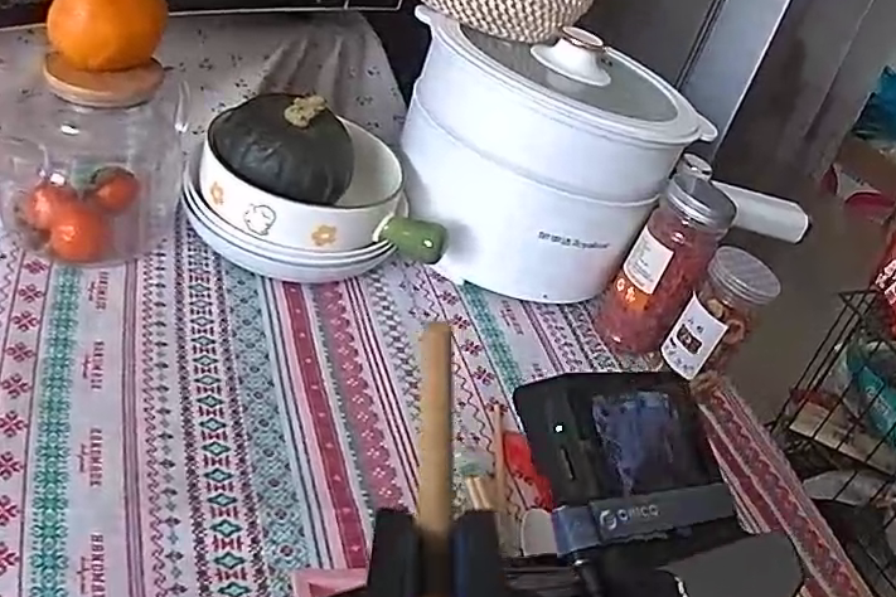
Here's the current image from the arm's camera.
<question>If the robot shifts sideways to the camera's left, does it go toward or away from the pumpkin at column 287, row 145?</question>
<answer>toward</answer>
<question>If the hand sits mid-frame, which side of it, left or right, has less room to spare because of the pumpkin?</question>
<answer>left</answer>
